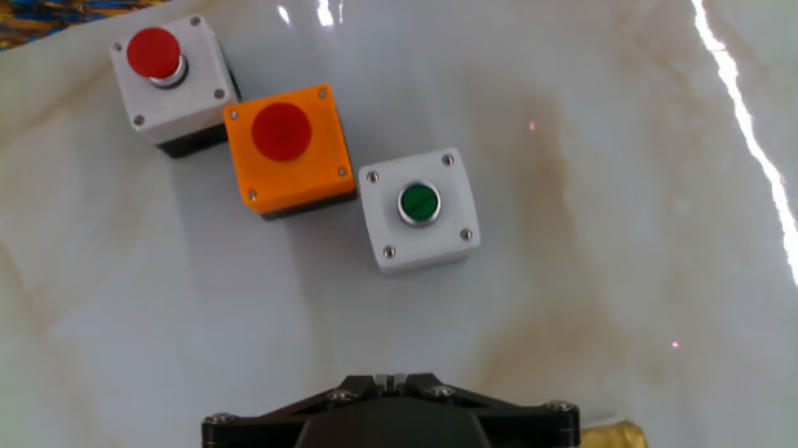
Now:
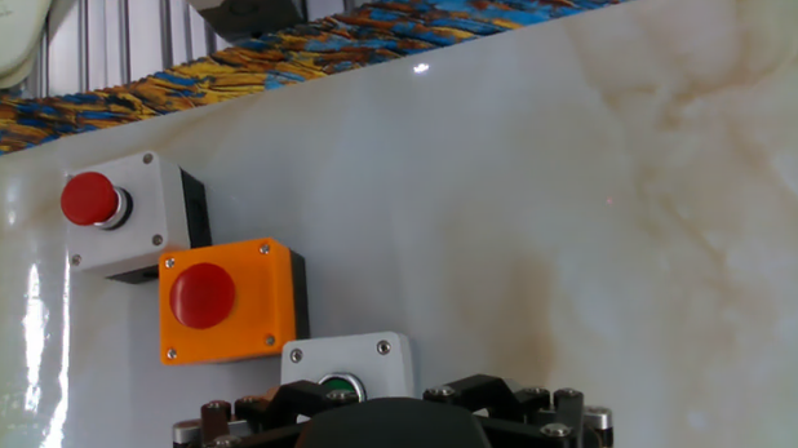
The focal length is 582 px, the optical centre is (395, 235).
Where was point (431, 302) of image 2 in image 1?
[459, 142]
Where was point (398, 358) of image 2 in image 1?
[461, 168]
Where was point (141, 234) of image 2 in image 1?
[201, 90]
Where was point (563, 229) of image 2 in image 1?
[562, 70]
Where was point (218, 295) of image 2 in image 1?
[296, 129]
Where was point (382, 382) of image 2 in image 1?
[453, 188]
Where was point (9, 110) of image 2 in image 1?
[4, 5]
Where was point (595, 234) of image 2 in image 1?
[588, 71]
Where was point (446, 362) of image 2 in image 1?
[479, 189]
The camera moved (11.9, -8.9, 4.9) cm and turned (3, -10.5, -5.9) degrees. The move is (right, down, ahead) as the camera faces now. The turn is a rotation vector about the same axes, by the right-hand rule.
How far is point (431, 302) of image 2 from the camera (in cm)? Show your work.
Same point in image 1: (459, 142)
Lens distortion: small
Corrected for the turn = (459, 142) rotated by (-3, 10.5, 5.9) degrees = (578, 183)
Parallax in x = 578 - 431 = 147 px
Pixels from centre = 578 - 395 = 183 px
Depth = (focal length × move right - pixels from centre × move ahead) / parallax = (582 × 11.9 - 183 × 4.9) / 147 = (6925.8 - 896.7) / 147 = 6029.1 / 147 = 41.0 cm
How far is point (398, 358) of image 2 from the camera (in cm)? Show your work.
Same point in image 1: (461, 168)
Lens distortion: small
Corrected for the turn = (461, 168) rotated by (-3, 10.5, 5.9) degrees = (577, 210)
Parallax in x = 577 - 398 = 179 px
Pixels from centre = 577 - 395 = 182 px
Depth = (focal length × move right - pixels from centre × move ahead) / parallax = (582 × 11.9 - 182 × 4.9) / 179 = (6925.8 - 891.8) / 179 = 6034 / 179 = 33.7 cm
